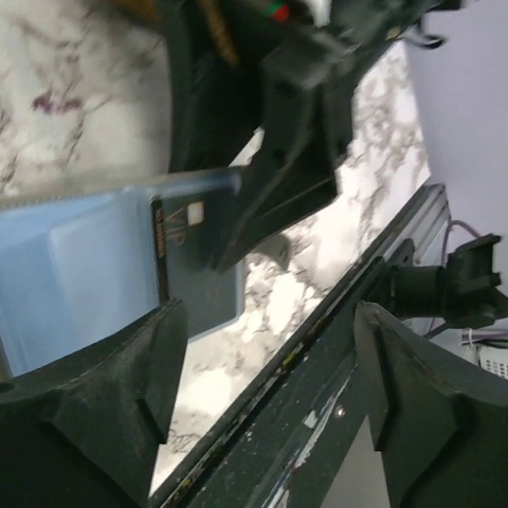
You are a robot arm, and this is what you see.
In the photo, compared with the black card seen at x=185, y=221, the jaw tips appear lower.
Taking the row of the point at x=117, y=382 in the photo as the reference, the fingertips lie above it.
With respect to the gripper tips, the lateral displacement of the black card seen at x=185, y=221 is 4.7 cm to the left.
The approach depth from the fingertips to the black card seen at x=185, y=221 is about 7.1 cm.
